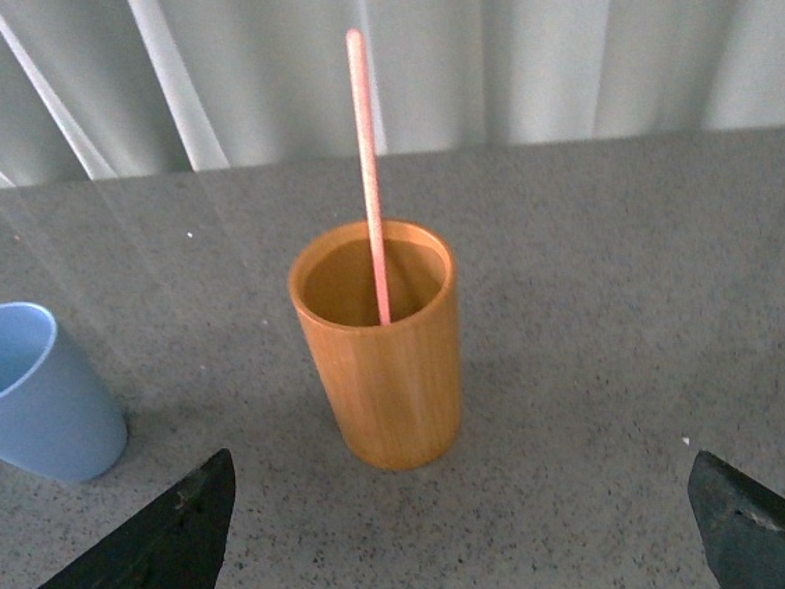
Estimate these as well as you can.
* **end effector lateral offset to the cup @ x=38, y=410:** Left by 20.3 centimeters.
* **the cup @ x=38, y=410 forward distance from tips along the gripper's axis:** 15.7 centimeters.
